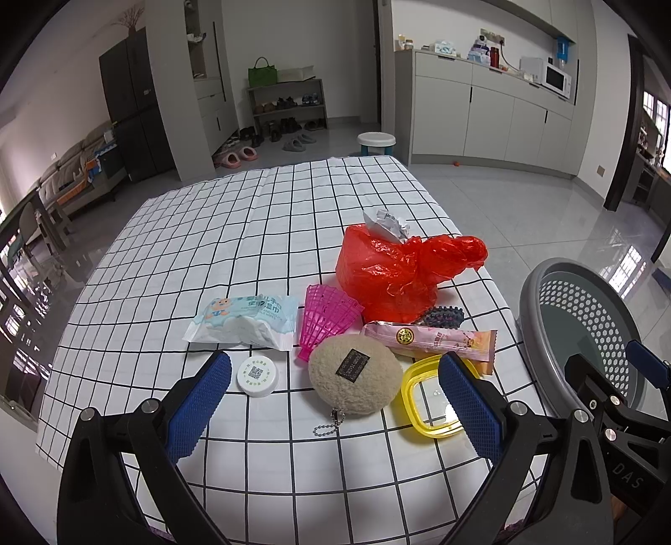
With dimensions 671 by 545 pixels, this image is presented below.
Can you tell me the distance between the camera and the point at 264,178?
525 millimetres

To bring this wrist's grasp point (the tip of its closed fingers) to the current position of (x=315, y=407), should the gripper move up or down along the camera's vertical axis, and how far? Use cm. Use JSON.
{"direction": "down", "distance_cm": 7.4}

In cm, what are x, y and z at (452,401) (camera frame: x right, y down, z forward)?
(4.7, 4.9, 8.9)

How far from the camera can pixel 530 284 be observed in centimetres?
24.0

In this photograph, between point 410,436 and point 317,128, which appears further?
point 317,128

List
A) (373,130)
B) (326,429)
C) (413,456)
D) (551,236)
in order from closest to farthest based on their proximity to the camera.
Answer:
(413,456) < (326,429) < (551,236) < (373,130)

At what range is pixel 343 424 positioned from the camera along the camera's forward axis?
0.620ft

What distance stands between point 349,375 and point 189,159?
7.239 ft

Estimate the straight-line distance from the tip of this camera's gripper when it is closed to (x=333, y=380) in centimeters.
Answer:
6.2

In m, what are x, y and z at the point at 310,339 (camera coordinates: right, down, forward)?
(-0.023, 0.053, 0.224)

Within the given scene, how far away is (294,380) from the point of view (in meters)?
0.22

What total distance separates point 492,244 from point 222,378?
120.7 cm

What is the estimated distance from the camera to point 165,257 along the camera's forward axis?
36.0 cm

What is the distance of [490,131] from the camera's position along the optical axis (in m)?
1.40

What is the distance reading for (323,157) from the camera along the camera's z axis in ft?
5.95

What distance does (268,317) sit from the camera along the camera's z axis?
9.08 inches

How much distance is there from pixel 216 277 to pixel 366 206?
0.849 ft

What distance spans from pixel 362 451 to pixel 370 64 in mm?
3245

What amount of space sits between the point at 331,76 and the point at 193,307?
3003mm

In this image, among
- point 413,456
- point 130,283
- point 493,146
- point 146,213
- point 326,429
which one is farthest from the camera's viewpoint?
point 493,146

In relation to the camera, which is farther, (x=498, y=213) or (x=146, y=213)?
(x=498, y=213)

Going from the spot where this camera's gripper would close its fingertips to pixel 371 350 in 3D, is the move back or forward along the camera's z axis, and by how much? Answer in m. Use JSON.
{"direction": "forward", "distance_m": 0.065}

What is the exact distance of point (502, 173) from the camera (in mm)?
1586

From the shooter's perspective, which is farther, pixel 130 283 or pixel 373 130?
pixel 373 130

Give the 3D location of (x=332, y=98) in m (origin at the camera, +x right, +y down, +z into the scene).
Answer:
(-0.036, -2.087, 2.408)

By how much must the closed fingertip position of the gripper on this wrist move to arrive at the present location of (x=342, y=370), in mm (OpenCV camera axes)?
(5, 31, 51)

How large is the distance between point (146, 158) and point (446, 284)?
120.94 inches
